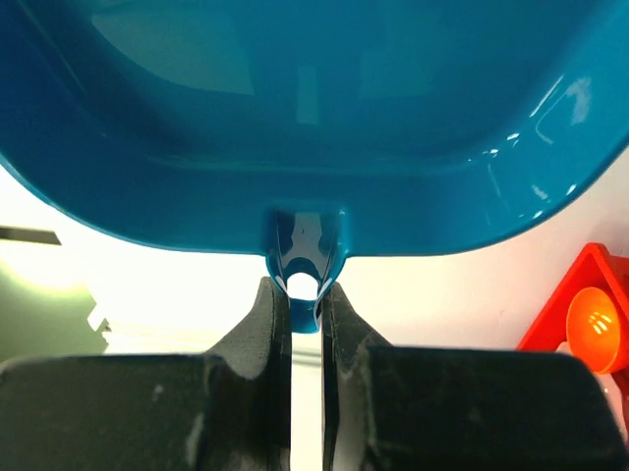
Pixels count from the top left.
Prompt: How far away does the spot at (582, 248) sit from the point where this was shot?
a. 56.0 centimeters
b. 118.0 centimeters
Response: a

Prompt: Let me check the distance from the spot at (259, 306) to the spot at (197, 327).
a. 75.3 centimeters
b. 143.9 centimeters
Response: a

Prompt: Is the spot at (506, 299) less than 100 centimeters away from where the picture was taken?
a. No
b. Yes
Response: b

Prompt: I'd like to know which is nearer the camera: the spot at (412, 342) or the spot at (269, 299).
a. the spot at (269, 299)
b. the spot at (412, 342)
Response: a

